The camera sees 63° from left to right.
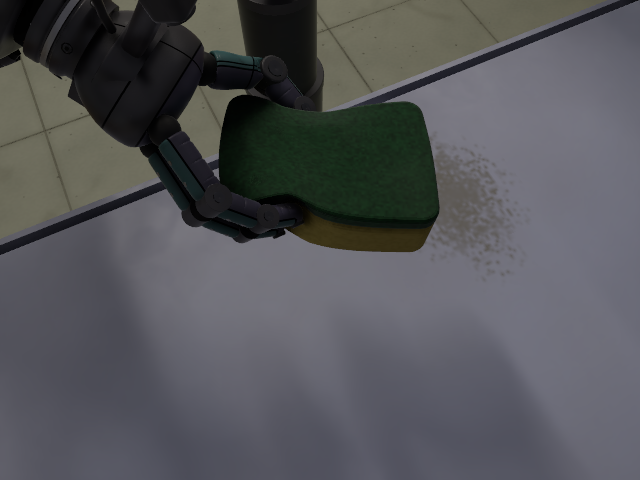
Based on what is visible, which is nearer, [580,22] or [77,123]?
[580,22]

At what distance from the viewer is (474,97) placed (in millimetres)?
417

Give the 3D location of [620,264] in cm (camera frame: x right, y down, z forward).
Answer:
(20.5, 1.7, 35.4)

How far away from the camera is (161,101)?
7.75 inches

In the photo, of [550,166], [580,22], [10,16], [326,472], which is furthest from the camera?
[580,22]

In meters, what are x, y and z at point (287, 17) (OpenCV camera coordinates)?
(-0.043, -0.295, 0.687)

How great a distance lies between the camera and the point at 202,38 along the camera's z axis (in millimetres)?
1969

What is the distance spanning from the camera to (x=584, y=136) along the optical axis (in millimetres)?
400

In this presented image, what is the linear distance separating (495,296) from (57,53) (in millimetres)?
283

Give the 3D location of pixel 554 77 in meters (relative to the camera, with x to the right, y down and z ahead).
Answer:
(0.193, -0.134, 0.426)

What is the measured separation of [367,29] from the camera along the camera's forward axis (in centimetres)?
199.3

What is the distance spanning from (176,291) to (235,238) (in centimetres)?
13.2

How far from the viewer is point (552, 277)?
1.147 feet

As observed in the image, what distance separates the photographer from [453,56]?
1934mm

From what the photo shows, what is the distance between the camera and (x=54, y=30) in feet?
0.60

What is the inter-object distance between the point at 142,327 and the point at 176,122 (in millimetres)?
176

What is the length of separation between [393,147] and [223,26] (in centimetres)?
197.1

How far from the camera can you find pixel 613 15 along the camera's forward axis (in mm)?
458

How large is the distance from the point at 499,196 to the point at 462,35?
1.82 m

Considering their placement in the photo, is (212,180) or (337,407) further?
(337,407)

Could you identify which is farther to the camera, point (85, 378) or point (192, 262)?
point (192, 262)

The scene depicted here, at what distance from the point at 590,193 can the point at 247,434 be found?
0.29 metres

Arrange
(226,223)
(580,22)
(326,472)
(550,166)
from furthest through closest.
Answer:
(580,22) > (550,166) > (326,472) > (226,223)
